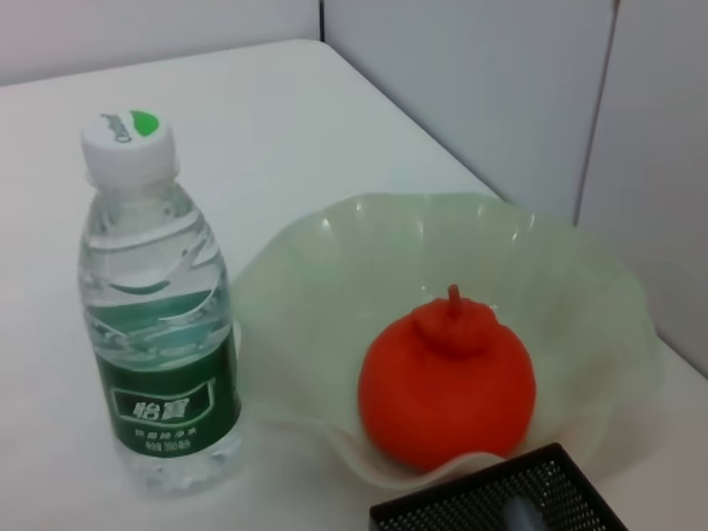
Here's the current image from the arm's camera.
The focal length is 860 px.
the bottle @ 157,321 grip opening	5.8 cm
